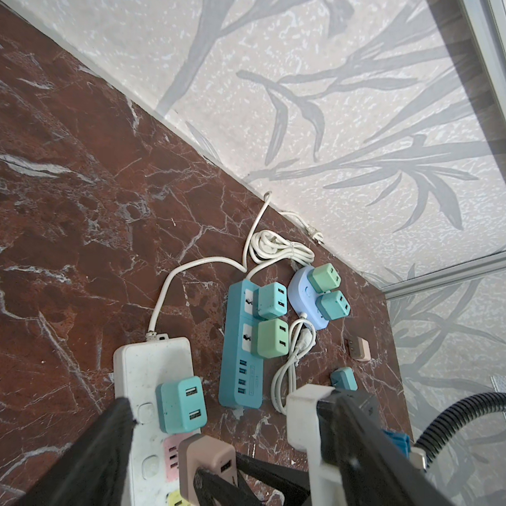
Assuming the beige plug seen at (205, 452) stays put, should the white power strip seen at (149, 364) be carried down or up in the picture to reach it?
1: down
2: up

1

Straight-line distance from the fingertips of the gripper to the teal plug seen at (180, 396): at most 3 inches?
1: No
2: Yes

1

In this wrist camera shot, should the beige plug seen at (205, 452) be moved to the right or to the left to line up with the gripper?
1: left
2: right

2

Determine whether the white power strip must move left or right to become horizontally centred in the image.
1: left
2: right

2

